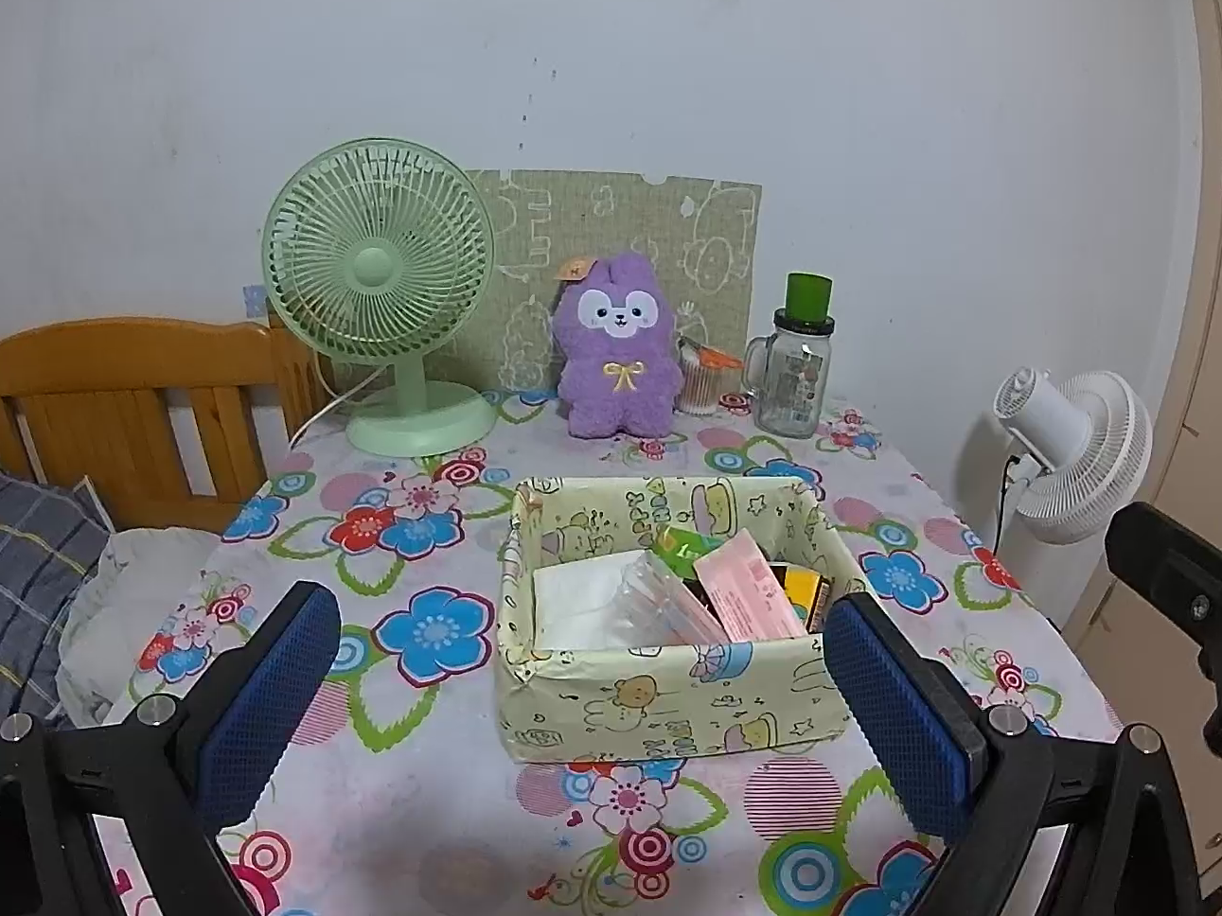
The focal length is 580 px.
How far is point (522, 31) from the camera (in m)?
0.580
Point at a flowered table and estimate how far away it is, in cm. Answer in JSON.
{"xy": [422, 830], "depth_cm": 23.8}
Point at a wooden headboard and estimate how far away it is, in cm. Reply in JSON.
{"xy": [119, 404], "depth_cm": 70.6}
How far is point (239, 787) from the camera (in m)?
0.063
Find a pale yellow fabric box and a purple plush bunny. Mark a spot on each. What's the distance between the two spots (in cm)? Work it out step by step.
Pale yellow fabric box: pixel (668, 697), depth: about 24.8 cm
Purple plush bunny: pixel (618, 359), depth: about 63.0 cm
Gap in the image plane: about 19.6 cm
Depth gap = 63.0 - 24.8 = 38.2 cm
Distance = sqrt(gap in the image plane^2 + depth gap^2) = sqrt(19.6^2 + 38.2^2) = 42.9 cm
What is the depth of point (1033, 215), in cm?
68.5
